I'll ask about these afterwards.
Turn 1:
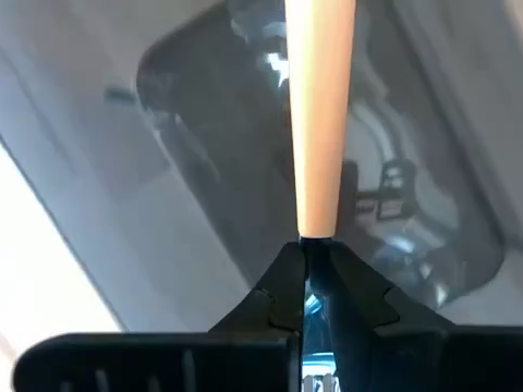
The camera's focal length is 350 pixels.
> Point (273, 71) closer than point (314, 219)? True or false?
false
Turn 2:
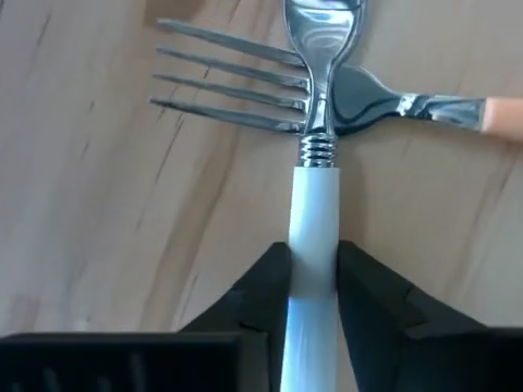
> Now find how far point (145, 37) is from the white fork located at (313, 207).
6.4 centimeters
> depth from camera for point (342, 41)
9.0 centimeters
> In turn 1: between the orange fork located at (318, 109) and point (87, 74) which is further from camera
point (87, 74)
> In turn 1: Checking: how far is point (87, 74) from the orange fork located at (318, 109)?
13.3 centimeters
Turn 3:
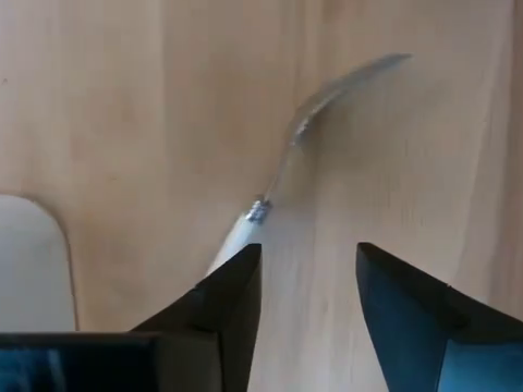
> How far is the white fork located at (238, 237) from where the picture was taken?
15.9 centimeters
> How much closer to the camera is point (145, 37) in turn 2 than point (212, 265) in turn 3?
6.8 centimeters
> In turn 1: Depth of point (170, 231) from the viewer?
18.1 centimeters
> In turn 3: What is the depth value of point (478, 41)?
12.7 centimeters
